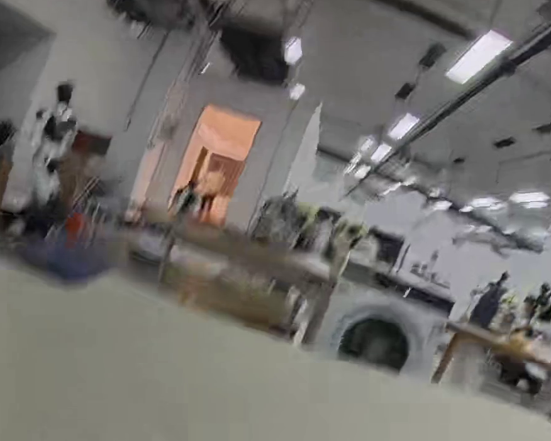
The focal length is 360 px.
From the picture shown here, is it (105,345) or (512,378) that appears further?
(512,378)

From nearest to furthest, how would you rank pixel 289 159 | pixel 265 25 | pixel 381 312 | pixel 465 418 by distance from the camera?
1. pixel 465 418
2. pixel 381 312
3. pixel 265 25
4. pixel 289 159

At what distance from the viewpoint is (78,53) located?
4.412 meters

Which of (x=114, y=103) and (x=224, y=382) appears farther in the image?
(x=114, y=103)

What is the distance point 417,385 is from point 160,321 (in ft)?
2.724

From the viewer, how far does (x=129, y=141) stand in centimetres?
607.2

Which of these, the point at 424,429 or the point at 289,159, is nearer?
the point at 424,429

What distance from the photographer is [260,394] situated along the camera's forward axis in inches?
26.29

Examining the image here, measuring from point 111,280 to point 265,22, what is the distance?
531.3 centimetres

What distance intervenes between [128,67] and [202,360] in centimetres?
611.0

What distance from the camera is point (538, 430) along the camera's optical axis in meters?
0.859

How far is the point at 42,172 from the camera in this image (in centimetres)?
333.1

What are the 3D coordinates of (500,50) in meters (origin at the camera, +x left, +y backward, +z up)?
(-2.257, -3.186, 2.032)

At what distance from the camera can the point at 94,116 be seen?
5199 millimetres

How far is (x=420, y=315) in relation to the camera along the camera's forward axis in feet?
5.049

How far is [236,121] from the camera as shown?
22.028ft

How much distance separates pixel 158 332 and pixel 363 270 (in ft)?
3.426

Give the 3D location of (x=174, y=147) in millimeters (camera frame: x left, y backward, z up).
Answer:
(1895, -6688, 1434)

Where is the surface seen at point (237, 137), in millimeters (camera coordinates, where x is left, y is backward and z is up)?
(721, -6707, 1568)

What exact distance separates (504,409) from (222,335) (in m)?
1.046

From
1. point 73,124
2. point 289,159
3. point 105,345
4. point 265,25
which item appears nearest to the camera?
point 105,345

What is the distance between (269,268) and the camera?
1.725 meters

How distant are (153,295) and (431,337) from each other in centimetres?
126.3
